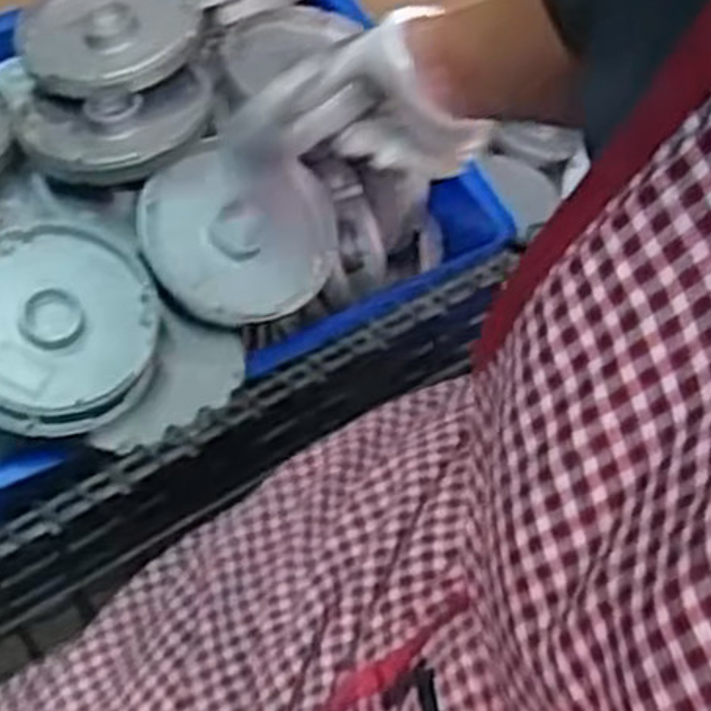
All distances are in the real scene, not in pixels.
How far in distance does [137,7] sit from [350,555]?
1.982 ft

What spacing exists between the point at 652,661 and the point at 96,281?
2.213 feet

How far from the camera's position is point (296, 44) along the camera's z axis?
103.2cm

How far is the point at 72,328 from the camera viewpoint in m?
0.84

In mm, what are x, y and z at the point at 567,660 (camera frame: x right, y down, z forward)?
(45, 65, 266)

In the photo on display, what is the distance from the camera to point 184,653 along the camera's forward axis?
496mm

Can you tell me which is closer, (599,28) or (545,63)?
(599,28)

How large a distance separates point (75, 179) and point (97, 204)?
0.04 metres

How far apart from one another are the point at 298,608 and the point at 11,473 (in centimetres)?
43.0

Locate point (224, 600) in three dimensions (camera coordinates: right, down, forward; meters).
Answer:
(-0.053, 0.100, 0.500)

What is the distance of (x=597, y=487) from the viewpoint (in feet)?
0.89

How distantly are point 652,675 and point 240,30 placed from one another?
865 millimetres

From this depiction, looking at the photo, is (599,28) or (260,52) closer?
(599,28)

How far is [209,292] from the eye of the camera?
88.0cm

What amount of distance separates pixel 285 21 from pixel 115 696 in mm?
682

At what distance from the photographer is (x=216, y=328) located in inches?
34.44

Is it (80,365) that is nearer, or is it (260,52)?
(80,365)

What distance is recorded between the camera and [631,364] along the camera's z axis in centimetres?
26.7

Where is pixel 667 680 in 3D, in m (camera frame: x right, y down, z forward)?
(0.057, 0.059, 0.230)

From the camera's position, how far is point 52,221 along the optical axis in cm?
85.9

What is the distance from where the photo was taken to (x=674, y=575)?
0.761 feet

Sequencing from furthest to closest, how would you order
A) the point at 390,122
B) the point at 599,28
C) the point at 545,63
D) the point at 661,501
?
the point at 390,122
the point at 545,63
the point at 599,28
the point at 661,501

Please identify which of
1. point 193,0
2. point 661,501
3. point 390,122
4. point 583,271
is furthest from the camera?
point 193,0
